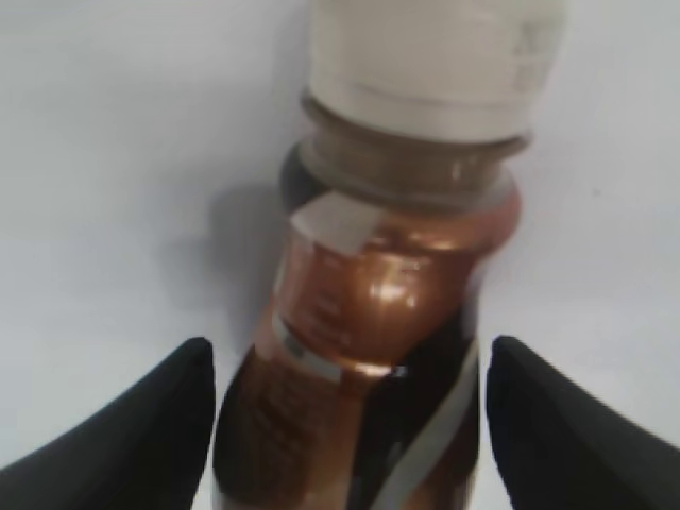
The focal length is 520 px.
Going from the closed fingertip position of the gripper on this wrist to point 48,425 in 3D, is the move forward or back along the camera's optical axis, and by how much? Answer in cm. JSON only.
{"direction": "forward", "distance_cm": 4.3}

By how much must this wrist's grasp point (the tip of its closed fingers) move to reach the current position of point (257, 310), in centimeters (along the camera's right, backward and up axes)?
(-2.4, -1.3, 1.3)

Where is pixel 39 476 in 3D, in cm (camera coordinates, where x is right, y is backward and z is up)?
(-3.9, -6.8, -3.1)

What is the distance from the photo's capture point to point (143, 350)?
143mm

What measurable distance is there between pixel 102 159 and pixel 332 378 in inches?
2.68

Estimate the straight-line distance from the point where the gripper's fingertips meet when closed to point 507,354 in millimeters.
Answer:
35

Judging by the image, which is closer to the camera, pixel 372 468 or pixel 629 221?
pixel 372 468

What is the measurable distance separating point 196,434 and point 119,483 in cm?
3.4

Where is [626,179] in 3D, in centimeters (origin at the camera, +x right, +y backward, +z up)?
(5.9, -11.0, 1.2)

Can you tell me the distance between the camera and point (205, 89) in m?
0.103

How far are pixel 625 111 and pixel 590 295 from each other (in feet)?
0.150

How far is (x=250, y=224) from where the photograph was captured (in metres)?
0.119

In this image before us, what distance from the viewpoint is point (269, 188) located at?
11.4 centimetres

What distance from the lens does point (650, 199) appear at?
0.366ft

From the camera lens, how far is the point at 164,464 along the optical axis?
0.091m

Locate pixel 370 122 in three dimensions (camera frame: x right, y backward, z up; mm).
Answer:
(5, -98, 22)

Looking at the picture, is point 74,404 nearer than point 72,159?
No

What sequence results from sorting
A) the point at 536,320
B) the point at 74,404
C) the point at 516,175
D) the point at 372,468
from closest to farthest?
1. the point at 372,468
2. the point at 516,175
3. the point at 536,320
4. the point at 74,404

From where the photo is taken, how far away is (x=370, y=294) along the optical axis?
8.7 centimetres

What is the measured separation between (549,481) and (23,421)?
0.153m

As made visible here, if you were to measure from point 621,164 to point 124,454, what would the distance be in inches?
4.12

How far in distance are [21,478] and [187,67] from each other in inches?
2.86

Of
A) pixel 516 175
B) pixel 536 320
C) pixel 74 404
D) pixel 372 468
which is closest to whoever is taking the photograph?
pixel 372 468

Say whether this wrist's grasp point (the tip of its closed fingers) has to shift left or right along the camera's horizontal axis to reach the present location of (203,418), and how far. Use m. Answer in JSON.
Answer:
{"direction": "left", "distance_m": 0.031}

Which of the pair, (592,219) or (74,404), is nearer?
(592,219)

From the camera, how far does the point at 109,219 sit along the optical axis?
0.395 feet

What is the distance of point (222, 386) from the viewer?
5.87 inches
